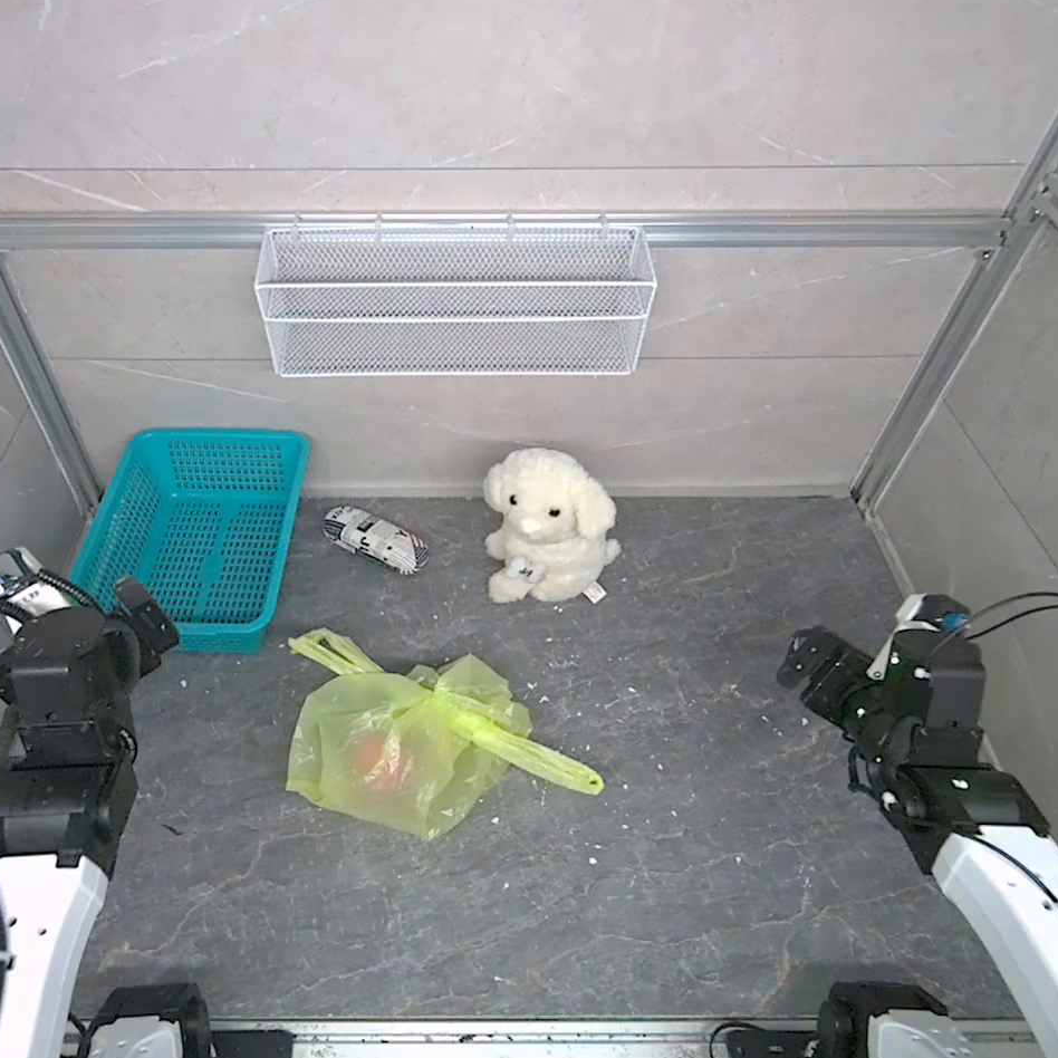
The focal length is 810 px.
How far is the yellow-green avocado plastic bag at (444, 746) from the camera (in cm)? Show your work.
Actual span ≈ 32.4 cm
Edges: (295, 719), (592, 774)
Span in the image = sqrt((592 - 295)^2 + (774 - 719)^2) = 302 px
Distance from the camera = focal length * actual span / span in the image = 810 * 32.4 / 302 = 86.9 cm
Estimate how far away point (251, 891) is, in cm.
86.8
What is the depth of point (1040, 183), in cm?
88.5
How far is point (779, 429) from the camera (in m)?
1.178
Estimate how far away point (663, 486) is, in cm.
126.4
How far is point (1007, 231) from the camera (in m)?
0.929
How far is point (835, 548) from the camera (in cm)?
117.1
